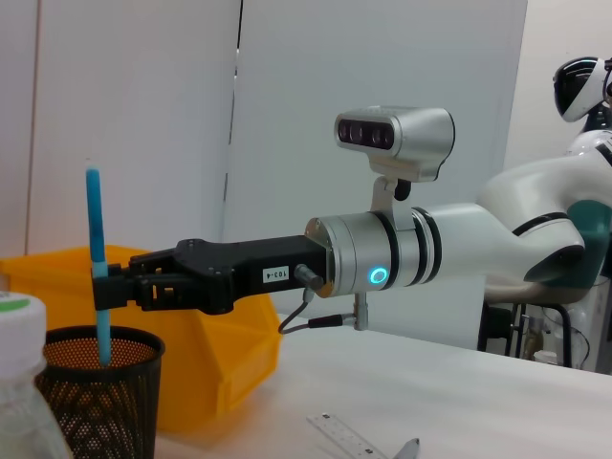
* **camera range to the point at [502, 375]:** 70 centimetres.
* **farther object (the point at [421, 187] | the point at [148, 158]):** The point at [421, 187].
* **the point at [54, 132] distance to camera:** 55 centimetres.
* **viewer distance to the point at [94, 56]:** 58 centimetres.
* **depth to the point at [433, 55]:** 80 centimetres.
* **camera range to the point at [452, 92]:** 80 centimetres.
